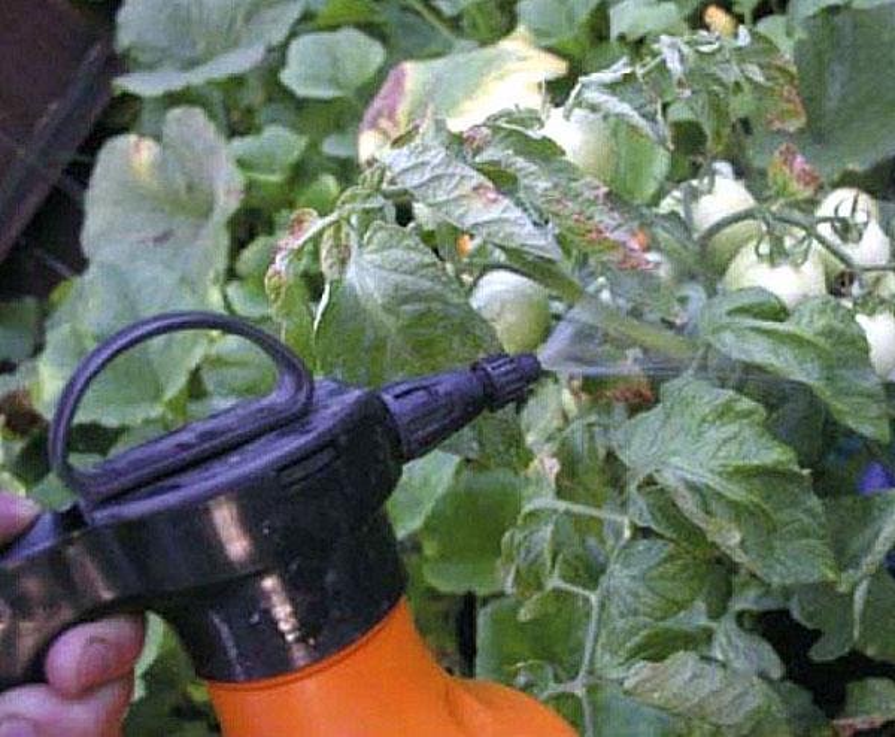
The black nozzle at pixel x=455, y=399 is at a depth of 842 mm.
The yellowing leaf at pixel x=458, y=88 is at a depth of 1263 mm.
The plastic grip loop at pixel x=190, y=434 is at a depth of 809 mm.
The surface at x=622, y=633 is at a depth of 968 mm.
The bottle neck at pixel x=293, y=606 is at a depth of 810 mm.
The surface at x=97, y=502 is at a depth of 786 mm.
